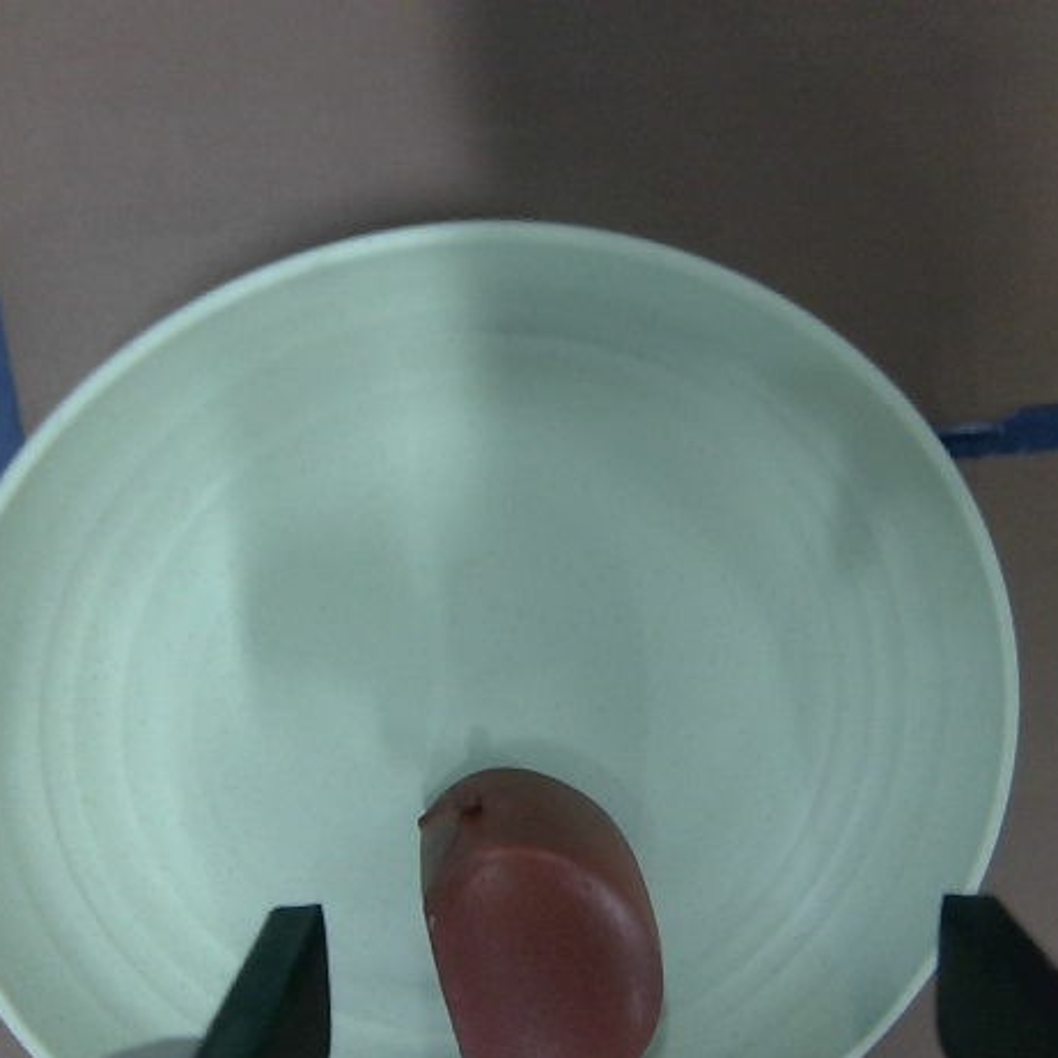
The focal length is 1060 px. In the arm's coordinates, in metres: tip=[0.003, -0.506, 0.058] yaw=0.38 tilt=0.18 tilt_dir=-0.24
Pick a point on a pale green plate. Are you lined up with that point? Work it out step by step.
Pale green plate: at (437, 503)
Where the gripper would land: (588, 838)
Error right in the image ≈ -0.023 m
Error up in the image ≈ 0.058 m
Image right, in the arm's axes = (cos(yaw), sin(yaw)) = (cos(0.38), sin(0.38)) = (0.929, 0.371)
Image up, in the arm's axes = (-sin(yaw), cos(yaw)) = (-0.371, 0.929)
Move = error right × image right + error up × image up = -0.023 × (0.929, 0.371) + 0.058 × (-0.371, 0.929) = (-0.043, 0.045) m
Target = tip + move = (0.003, -0.506) + (-0.043, 0.045) = (-0.040, -0.461) m
Length of the move = √((-0.043)² + 0.045²) = 0.062 m
Lined up (within 0.02 m)? 0.062 ≥ 0.02, so no
